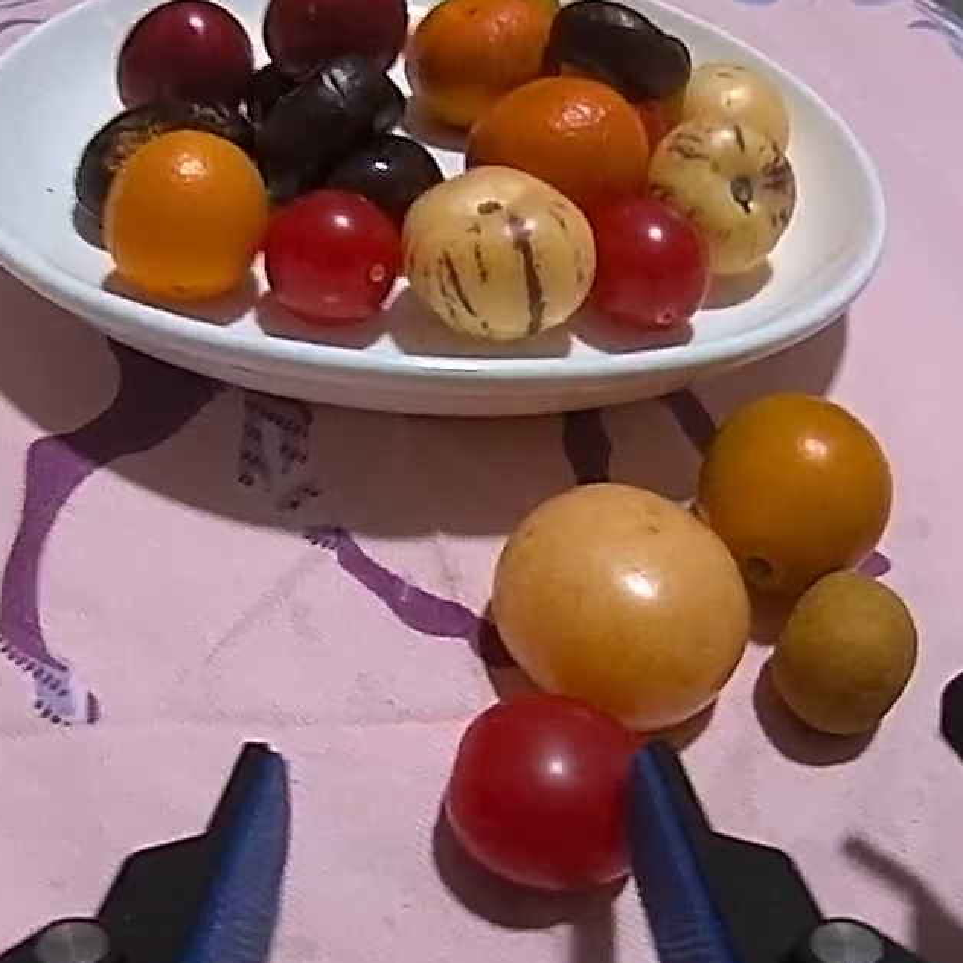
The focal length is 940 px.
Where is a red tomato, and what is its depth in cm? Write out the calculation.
Pixel: (537, 790)
Opposite edges: (532, 888), (548, 695)
Span in the image = √((548 − 532)² + (888 − 695)²) = 194 px
Physical span ≈ 2.8 cm
Distance = focal length × physical span ÷ span in the image = 940 × 2.8 ÷ 194 = 13.6 cm
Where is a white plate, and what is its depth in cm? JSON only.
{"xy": [28, 116], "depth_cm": 22.7}
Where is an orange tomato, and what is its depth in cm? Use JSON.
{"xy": [189, 206], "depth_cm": 18.0}
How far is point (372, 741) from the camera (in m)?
0.150
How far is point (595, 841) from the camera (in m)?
0.123
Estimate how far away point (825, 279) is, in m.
0.211
